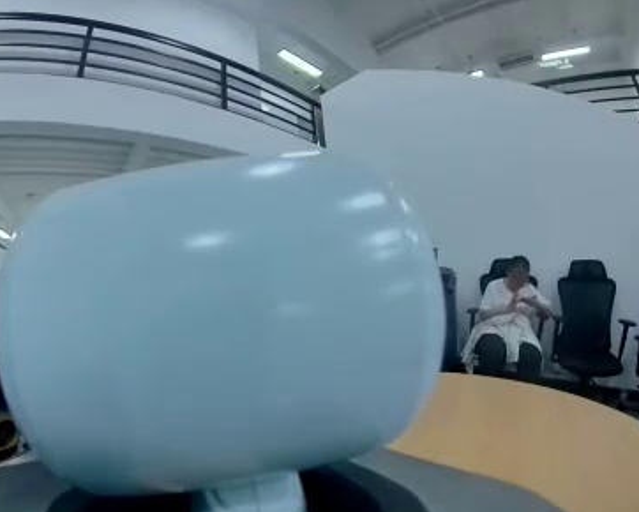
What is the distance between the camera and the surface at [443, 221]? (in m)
around 2.47 metres
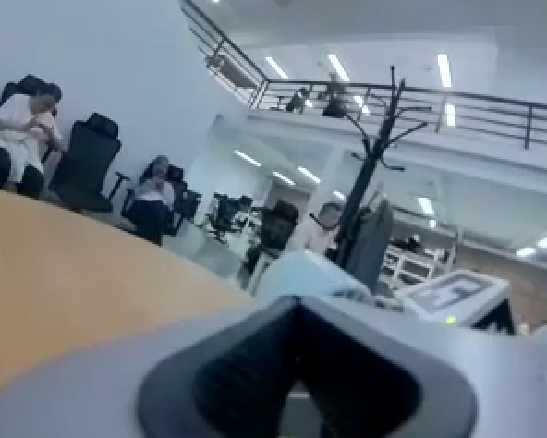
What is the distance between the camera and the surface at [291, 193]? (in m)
around 6.30 metres
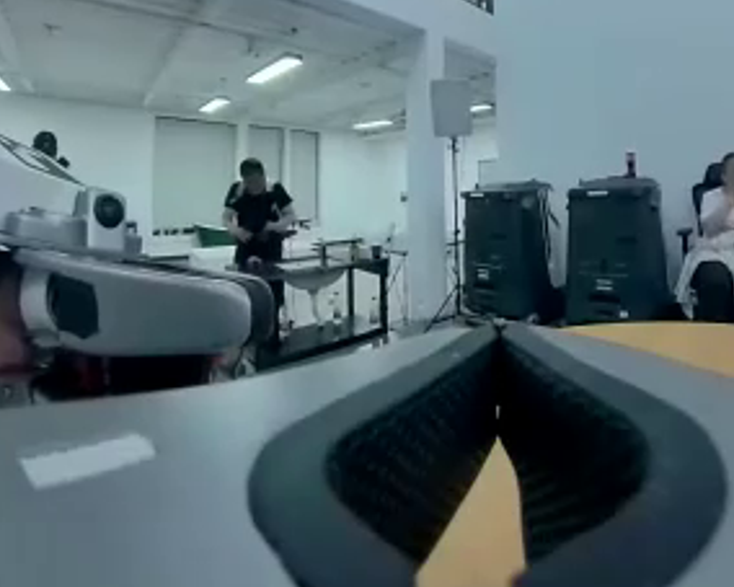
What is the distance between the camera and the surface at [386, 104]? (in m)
around 5.04 metres
